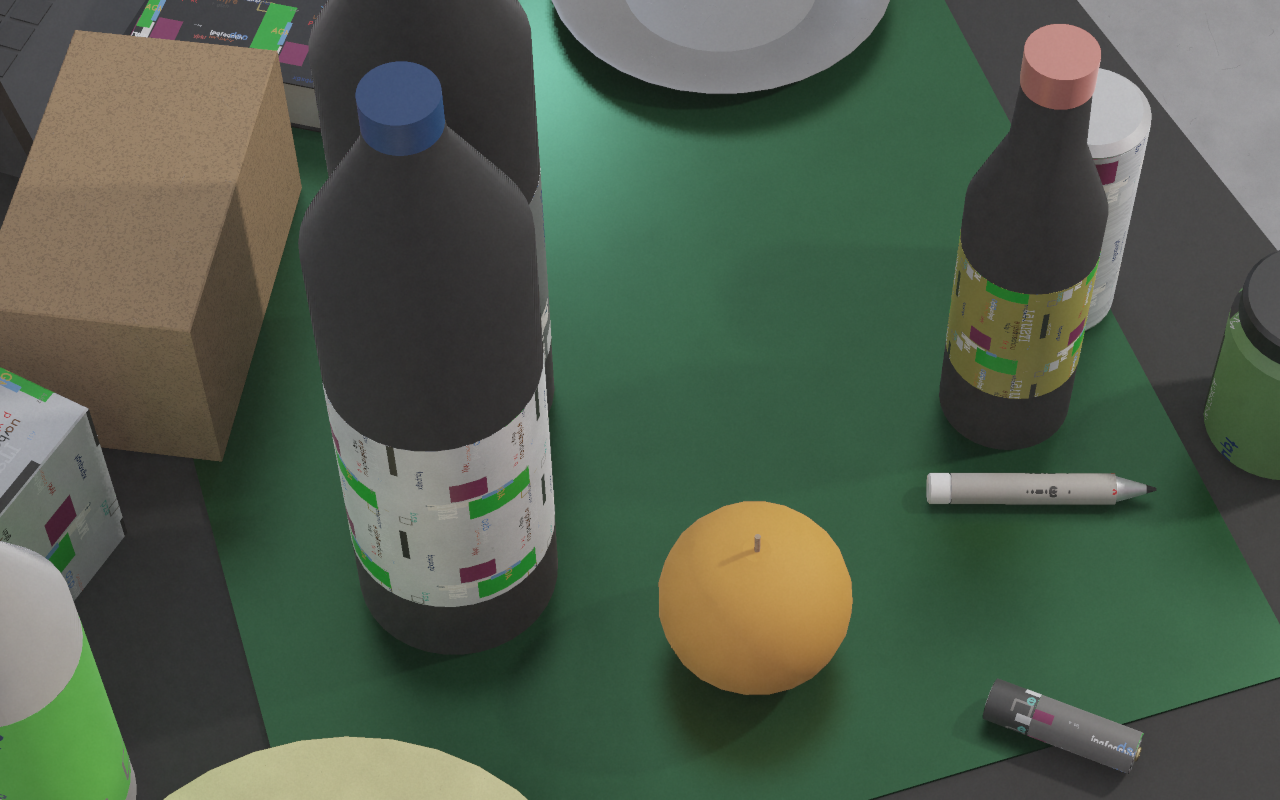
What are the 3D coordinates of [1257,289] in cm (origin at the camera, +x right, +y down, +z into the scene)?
(26.5, -4.8, 114.2)

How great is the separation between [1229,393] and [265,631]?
436 millimetres

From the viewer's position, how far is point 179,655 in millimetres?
1154

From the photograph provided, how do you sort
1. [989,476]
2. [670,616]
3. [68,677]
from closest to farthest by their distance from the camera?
[68,677] < [670,616] < [989,476]

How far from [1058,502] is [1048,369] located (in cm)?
6.4

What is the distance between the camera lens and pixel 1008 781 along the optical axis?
1.114 meters

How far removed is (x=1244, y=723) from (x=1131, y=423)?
0.158 metres

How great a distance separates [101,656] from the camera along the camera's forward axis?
1.154 m

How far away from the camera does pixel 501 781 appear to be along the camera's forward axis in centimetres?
109.6

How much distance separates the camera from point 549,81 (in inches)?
52.96

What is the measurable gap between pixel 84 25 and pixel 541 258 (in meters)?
0.352

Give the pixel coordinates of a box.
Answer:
(150, 237)

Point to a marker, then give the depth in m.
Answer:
(1031, 488), 1.182 m

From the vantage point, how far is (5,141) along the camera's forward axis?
4.197 ft

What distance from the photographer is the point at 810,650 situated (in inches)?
43.03

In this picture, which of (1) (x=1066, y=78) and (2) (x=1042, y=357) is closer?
(1) (x=1066, y=78)

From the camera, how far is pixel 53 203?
117.3 centimetres

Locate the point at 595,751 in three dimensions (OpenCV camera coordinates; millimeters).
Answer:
(-19, 149, 1122)

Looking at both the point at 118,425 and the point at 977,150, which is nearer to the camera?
the point at 118,425
